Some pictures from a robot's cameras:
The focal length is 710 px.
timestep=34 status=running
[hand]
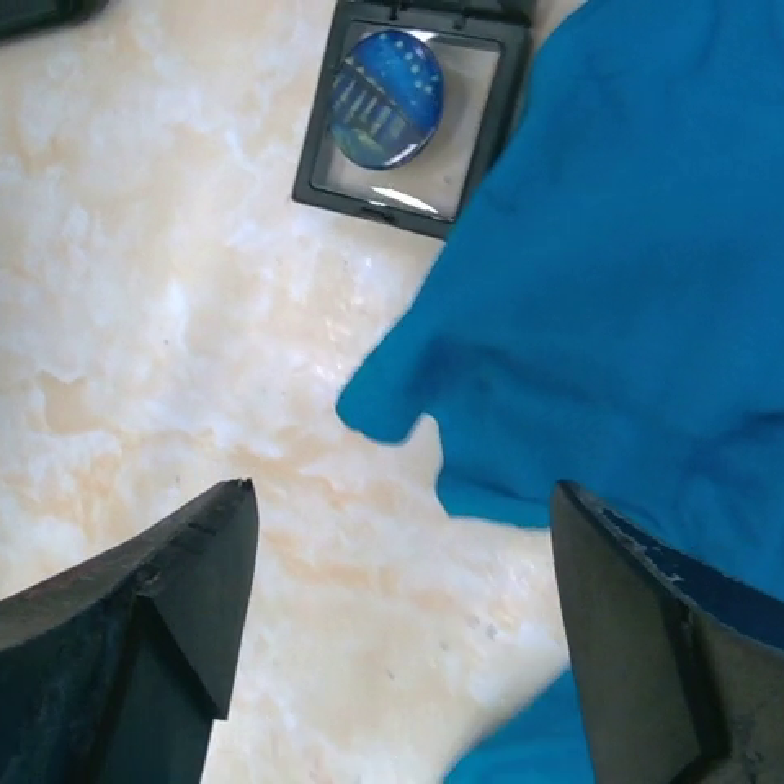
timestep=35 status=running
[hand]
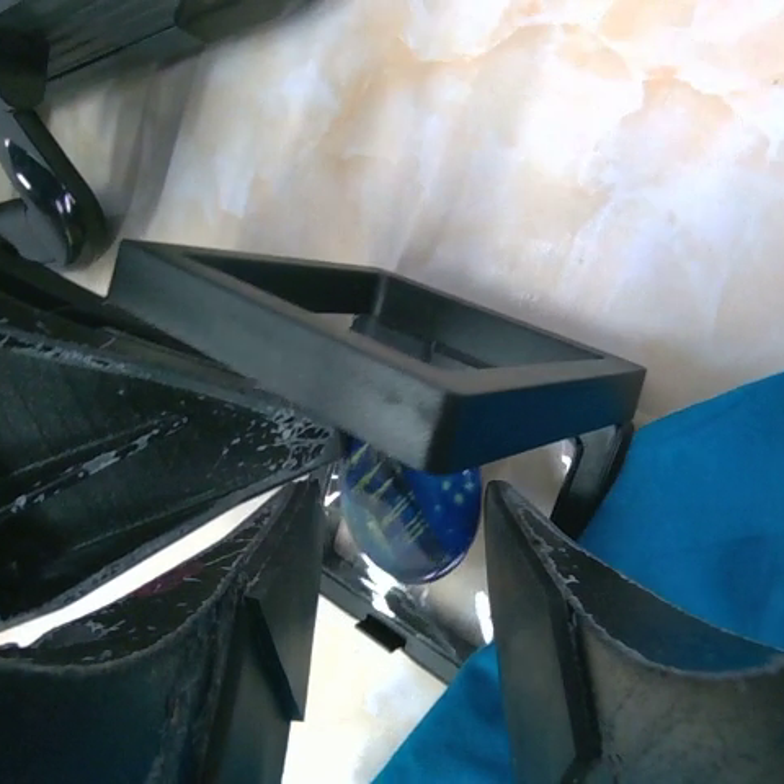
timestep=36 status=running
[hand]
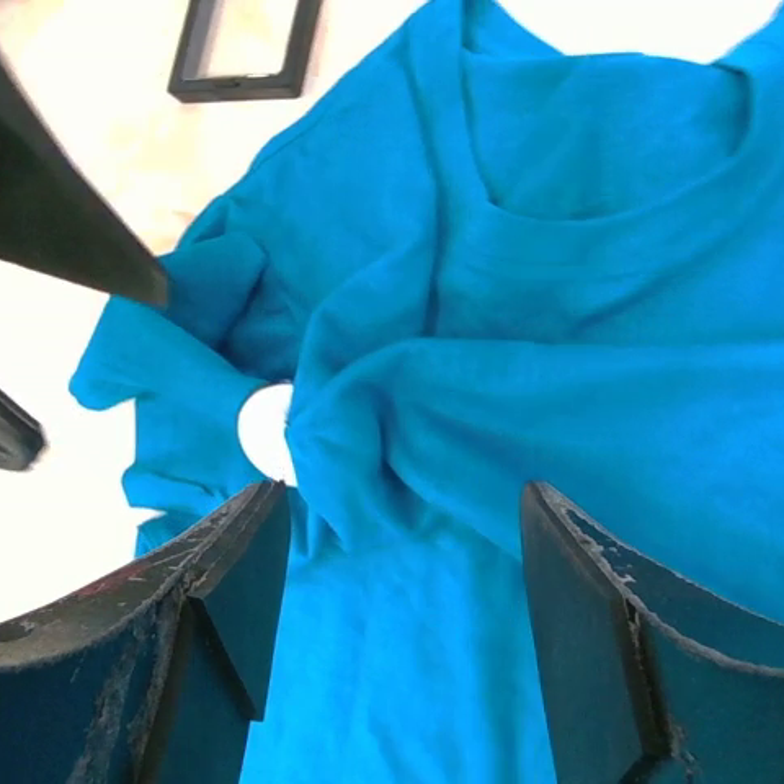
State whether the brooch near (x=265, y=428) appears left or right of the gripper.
left
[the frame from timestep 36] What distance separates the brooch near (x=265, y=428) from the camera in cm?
~25 cm
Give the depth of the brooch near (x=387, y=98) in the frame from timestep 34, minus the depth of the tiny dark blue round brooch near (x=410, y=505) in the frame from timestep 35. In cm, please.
8 cm
